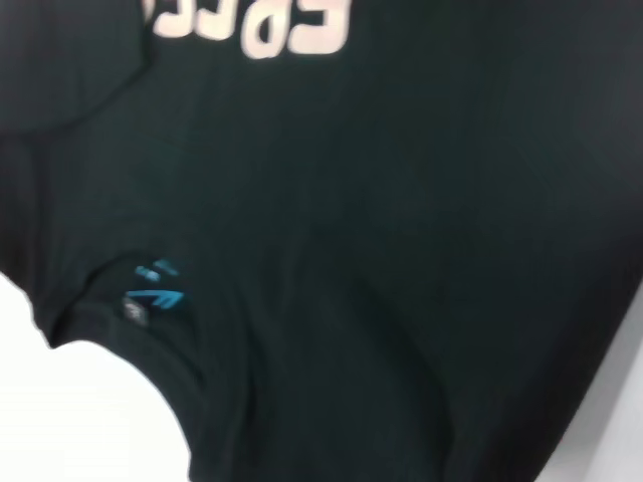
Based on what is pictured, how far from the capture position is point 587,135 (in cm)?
21.0

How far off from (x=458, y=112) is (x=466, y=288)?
68mm

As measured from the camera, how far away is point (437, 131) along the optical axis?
0.794 feet

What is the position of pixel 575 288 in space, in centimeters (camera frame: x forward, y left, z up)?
(21.2, -8.6, -1.6)

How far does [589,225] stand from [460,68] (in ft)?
0.25

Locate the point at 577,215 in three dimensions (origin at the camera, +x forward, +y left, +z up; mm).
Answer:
(212, -86, 10)

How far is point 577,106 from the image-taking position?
21.2 centimetres

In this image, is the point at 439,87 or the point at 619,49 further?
the point at 439,87

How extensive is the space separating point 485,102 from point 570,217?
0.05 meters

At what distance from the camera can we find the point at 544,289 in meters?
0.22

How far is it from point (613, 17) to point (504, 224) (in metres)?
0.08

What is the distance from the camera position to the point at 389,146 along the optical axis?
254 millimetres

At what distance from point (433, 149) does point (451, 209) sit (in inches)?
1.02

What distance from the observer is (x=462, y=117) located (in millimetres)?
236

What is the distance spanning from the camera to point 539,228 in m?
0.22

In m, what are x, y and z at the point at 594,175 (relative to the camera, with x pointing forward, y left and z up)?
(0.208, -0.091, 0.023)

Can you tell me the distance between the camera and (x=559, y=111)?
0.21 m

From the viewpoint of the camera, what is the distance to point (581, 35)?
0.693ft

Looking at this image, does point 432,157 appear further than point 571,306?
Yes
